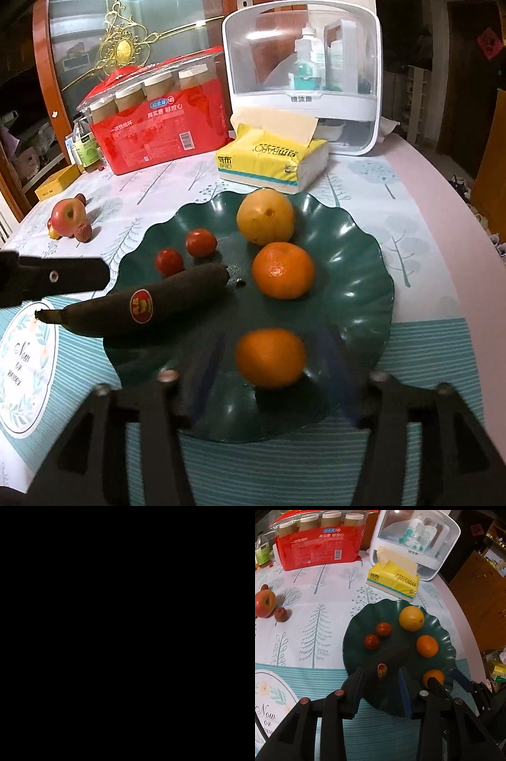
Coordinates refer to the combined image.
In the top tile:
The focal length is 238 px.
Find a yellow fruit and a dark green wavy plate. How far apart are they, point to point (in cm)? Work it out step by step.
Yellow fruit: at (266, 216), depth ~ 19.9 cm
Dark green wavy plate: at (361, 273), depth ~ 18.5 cm
Gap across the image ~ 9.2 cm
Depth gap = 19.9 - 18.5 = 1.4 cm
Distance = sqrt(gap across the image**2 + depth gap**2) = sqrt(9.2**2 + 1.4**2) = 9.3 cm
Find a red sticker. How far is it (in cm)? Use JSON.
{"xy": [142, 306], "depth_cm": 15.7}
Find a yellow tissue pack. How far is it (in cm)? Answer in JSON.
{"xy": [272, 158], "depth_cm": 27.0}
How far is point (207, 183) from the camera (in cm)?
34.1
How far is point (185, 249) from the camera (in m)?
0.234
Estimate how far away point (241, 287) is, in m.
0.198
